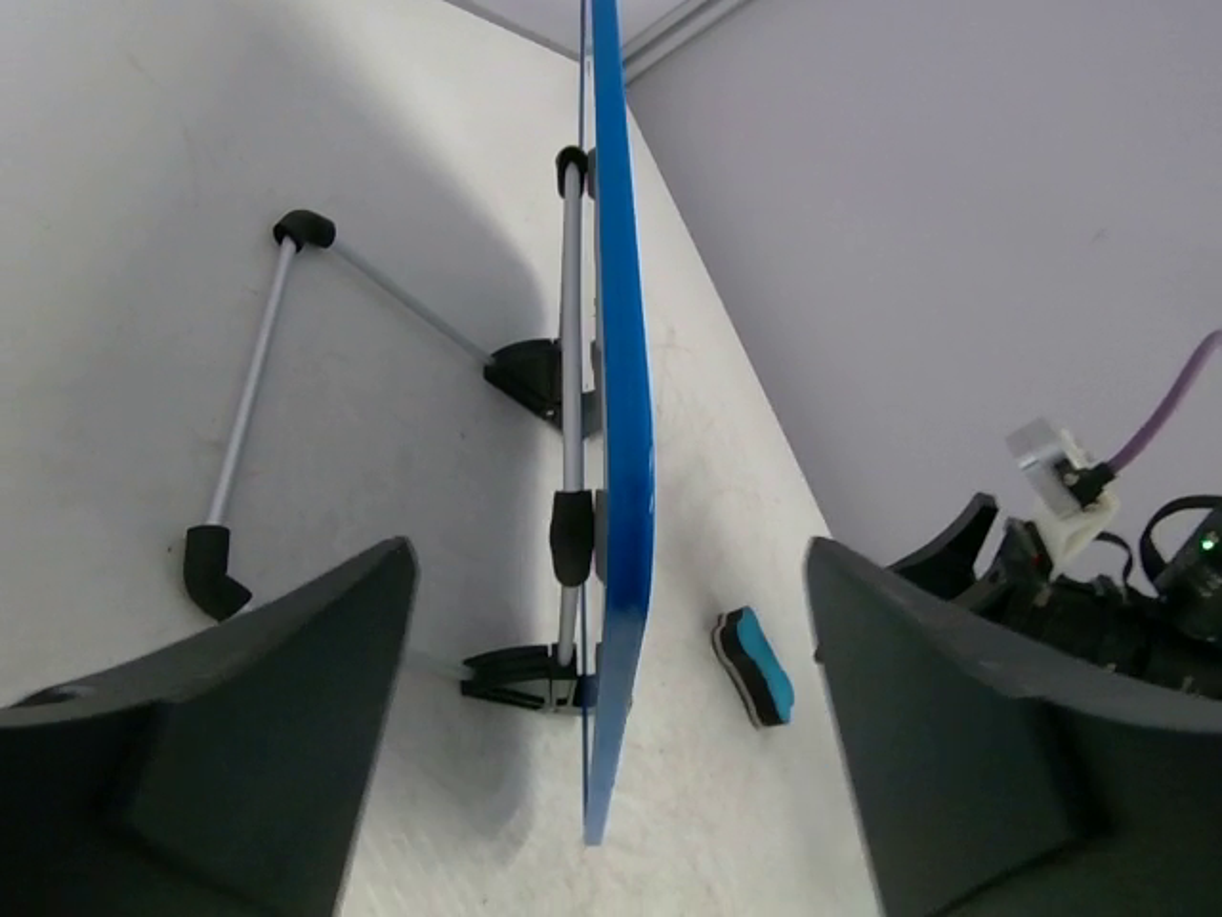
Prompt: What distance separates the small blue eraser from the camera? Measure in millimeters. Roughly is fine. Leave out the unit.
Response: 440

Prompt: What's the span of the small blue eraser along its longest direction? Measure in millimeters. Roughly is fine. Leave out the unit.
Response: 72

